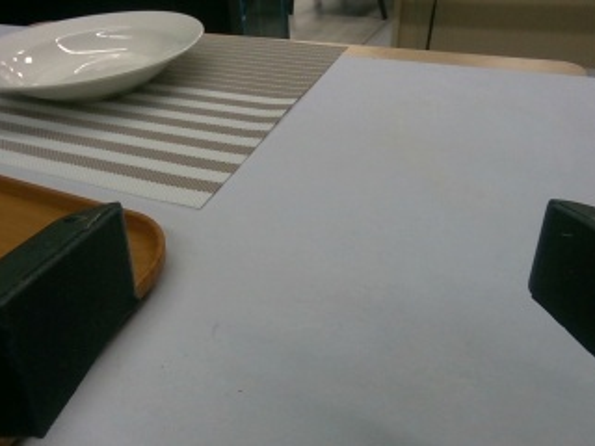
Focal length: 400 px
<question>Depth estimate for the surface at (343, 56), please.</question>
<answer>41.4 centimeters</answer>
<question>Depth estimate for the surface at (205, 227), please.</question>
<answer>21.7 centimeters</answer>
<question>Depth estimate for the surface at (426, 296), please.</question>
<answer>17.3 centimeters</answer>
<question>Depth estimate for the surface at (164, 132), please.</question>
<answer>30.3 centimeters</answer>
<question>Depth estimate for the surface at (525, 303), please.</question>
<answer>16.6 centimeters</answer>
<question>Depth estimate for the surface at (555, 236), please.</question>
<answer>8.5 centimeters</answer>
